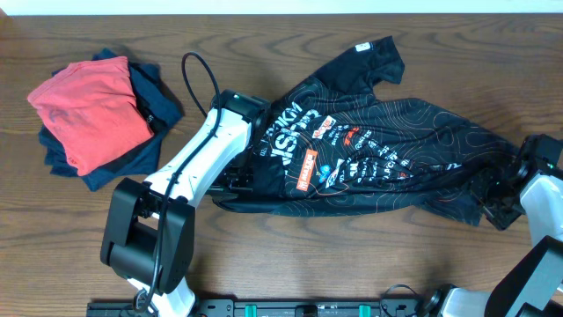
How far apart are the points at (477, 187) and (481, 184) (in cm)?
1.0
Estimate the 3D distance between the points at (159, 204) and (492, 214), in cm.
63.2
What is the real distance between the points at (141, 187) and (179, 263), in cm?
10.1
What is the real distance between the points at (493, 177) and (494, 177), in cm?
0.3
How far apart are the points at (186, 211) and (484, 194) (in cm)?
60.3
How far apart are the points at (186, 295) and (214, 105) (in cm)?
31.3
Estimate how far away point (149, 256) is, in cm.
46.8
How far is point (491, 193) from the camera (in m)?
0.752
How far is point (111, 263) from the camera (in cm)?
48.0
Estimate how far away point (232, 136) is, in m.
0.555
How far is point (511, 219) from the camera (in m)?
0.768
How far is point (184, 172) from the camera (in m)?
0.489
